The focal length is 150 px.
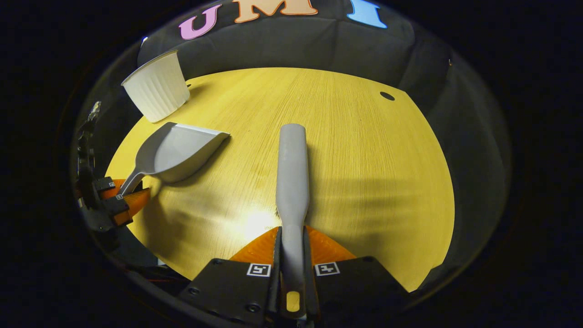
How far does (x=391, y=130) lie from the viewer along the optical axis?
0.24 m

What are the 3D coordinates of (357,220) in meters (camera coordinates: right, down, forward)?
(0.080, 0.074, 0.157)

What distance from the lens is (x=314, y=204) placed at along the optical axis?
170mm

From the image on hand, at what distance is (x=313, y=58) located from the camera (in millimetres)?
376

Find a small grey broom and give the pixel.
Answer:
[292,173]

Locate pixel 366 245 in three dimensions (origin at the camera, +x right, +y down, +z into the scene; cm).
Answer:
(9.1, 10.8, 13.9)

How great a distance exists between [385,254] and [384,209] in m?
0.07

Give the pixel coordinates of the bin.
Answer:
(157, 91)

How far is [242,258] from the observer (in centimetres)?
7.8

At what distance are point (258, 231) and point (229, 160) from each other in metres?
0.13

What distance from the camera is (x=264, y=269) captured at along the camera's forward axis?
0.210ft

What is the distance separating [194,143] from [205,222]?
0.572 feet

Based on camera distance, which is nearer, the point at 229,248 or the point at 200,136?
the point at 229,248

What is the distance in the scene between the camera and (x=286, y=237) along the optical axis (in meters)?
0.10

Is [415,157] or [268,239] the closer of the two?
[268,239]

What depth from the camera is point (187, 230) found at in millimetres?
146

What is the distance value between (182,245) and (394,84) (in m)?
0.75

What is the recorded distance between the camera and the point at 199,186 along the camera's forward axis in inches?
7.65

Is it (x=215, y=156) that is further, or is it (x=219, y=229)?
(x=215, y=156)
